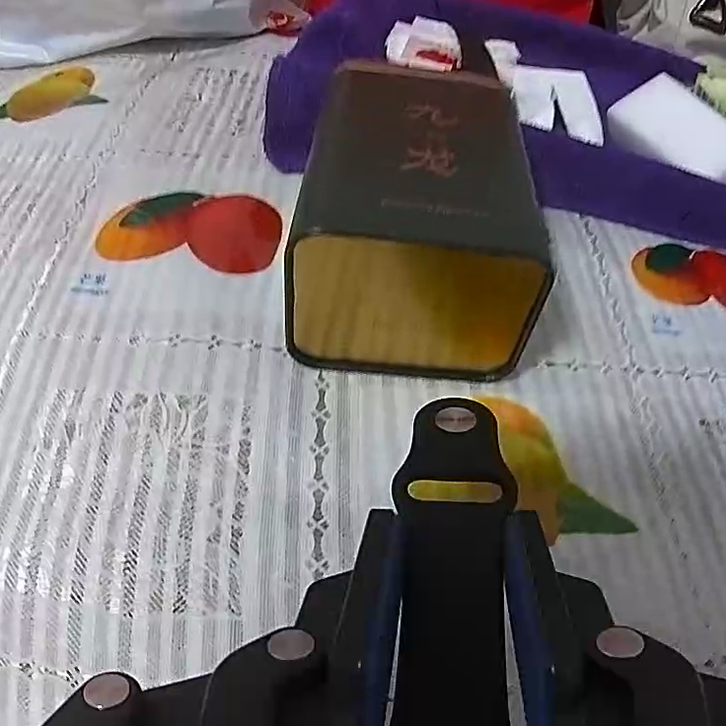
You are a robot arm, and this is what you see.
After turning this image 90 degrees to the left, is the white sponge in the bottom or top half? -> top
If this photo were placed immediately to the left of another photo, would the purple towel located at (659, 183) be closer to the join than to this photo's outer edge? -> yes
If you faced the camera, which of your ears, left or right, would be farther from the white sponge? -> right
